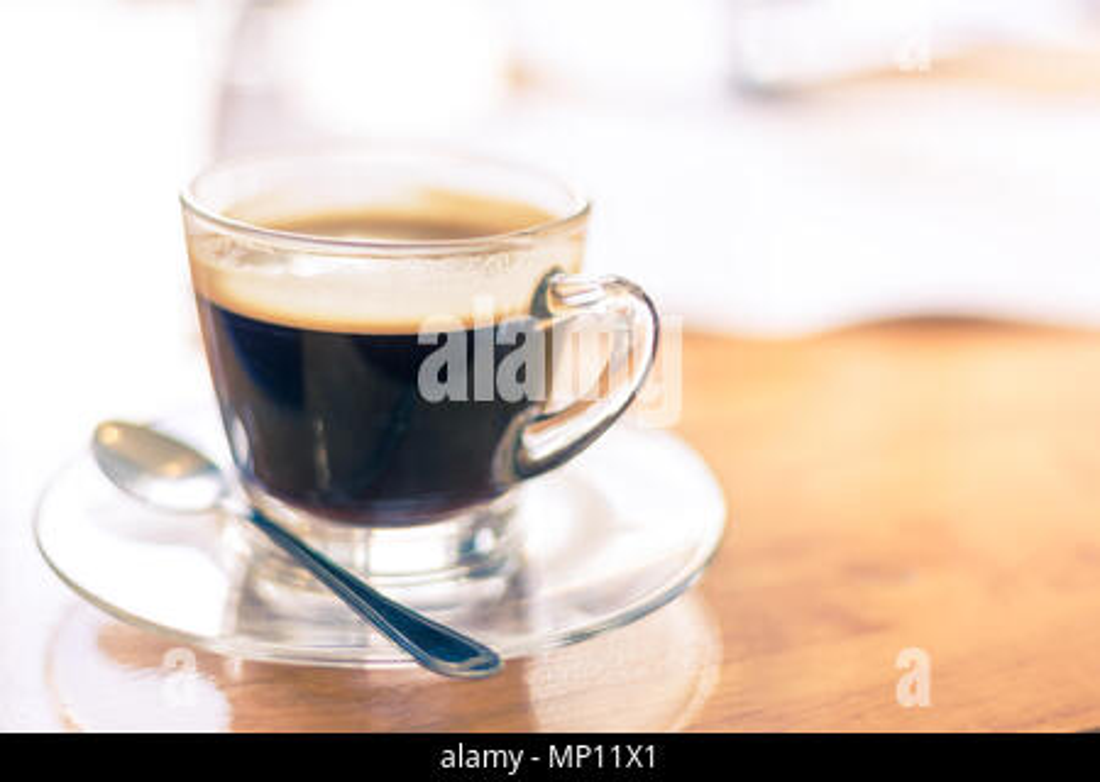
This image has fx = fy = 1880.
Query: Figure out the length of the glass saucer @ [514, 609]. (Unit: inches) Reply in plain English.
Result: The longest measurement of the glass saucer @ [514, 609] is around 5.2 in.
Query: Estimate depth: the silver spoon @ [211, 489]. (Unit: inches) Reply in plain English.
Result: The silver spoon @ [211, 489] sits 15.4 in from the camera.
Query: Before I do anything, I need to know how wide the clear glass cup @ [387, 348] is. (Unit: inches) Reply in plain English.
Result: The width of the clear glass cup @ [387, 348] is 3.4 in.
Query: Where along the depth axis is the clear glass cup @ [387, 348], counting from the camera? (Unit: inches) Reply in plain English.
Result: The depth of the clear glass cup @ [387, 348] is 14.5 in.
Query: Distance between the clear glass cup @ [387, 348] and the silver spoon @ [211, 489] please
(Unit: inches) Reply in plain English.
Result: The segment joining the clear glass cup @ [387, 348] and the silver spoon @ [211, 489] has a length of 2.1 in.
